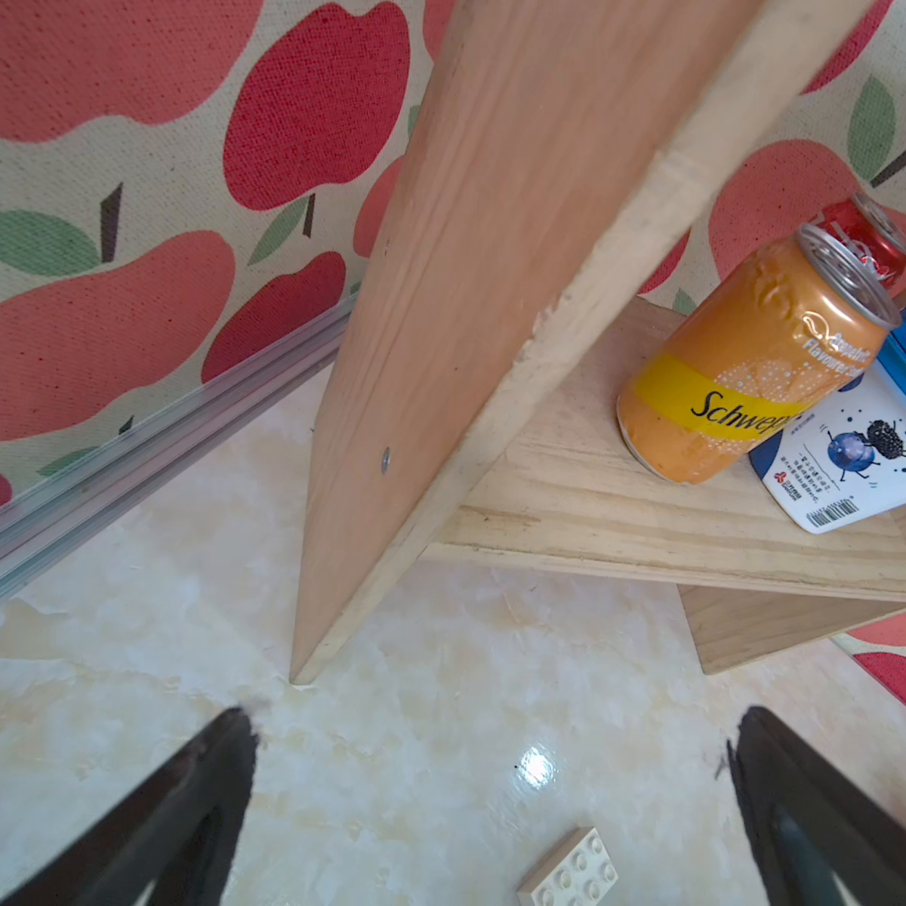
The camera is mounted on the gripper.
An instruction says 'move ___ from the white brick at (571, 865) to reach the blue-lidded cup' in the camera's view. Which word would make it wrong, left or right?
=> Left
In the camera's view, should the gripper head right or left to get from the white brick at (571, 865) to the blue-lidded cup?
=> Right
Camera's-eye view: which sideways move, right or left, would risk hitting the red can at (870, 234)?
=> Right
Does a band rising from the image's bottom edge touch the blue-lidded cup before it touches the white brick at (571, 865)?
=> No
With pixel x increasing to the right, is the orange can at (750, 369)'s x-coordinate minus the image centre's x positive or negative?
=> Positive
A shout from the camera bounces off each object. Which of the orange can at (750, 369) or the white brick at (571, 865) sends its echo back quicker?
=> The orange can
